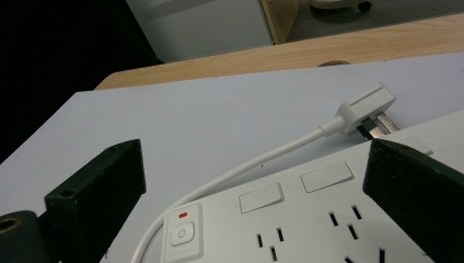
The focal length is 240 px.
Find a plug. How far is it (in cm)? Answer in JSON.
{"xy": [368, 105], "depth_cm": 16.3}
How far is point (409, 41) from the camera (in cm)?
26.3
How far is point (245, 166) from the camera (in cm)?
18.8
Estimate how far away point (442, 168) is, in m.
0.067
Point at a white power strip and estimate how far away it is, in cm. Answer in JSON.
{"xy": [300, 216], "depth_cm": 13.9}
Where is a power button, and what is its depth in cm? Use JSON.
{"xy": [183, 232], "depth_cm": 16.1}
